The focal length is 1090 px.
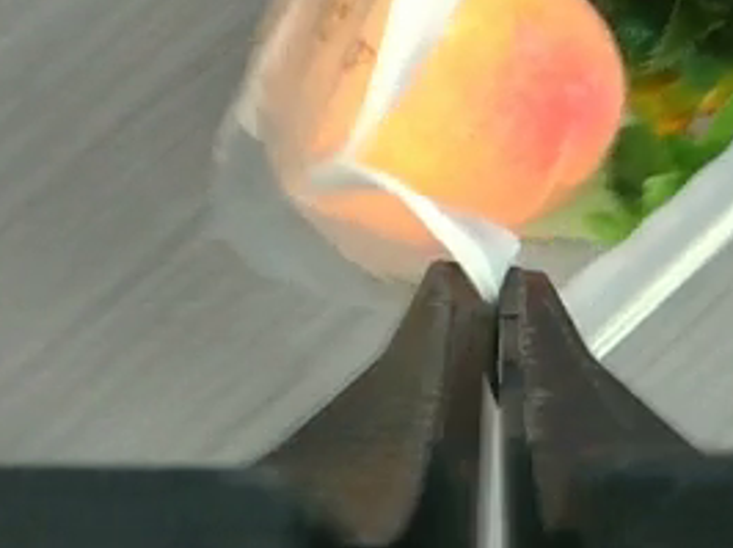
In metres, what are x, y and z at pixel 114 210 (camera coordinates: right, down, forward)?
(-0.093, -0.025, 0.419)

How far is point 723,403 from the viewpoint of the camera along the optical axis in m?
0.418

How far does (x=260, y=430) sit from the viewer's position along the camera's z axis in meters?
0.418

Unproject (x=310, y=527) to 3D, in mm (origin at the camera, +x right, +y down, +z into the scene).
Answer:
(-2, 8, 36)

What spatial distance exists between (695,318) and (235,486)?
40.5 cm

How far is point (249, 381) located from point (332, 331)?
35 millimetres

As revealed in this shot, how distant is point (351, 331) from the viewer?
1.372ft

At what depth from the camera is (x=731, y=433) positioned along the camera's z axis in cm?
41.8

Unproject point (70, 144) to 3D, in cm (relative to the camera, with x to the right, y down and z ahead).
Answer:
(-11.0, -4.9, 41.9)

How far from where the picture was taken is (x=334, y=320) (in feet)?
1.372

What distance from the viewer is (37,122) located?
419mm

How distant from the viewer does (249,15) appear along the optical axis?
0.419 metres

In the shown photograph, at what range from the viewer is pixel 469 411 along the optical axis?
9.8 centimetres

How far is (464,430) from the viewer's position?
95 millimetres
